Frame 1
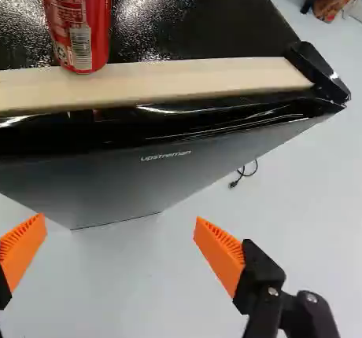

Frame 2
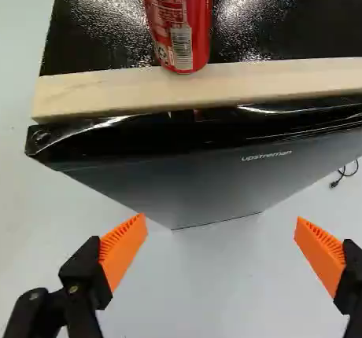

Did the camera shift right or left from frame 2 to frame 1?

right

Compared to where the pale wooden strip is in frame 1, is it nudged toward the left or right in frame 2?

right

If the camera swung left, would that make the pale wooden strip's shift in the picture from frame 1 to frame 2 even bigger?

yes

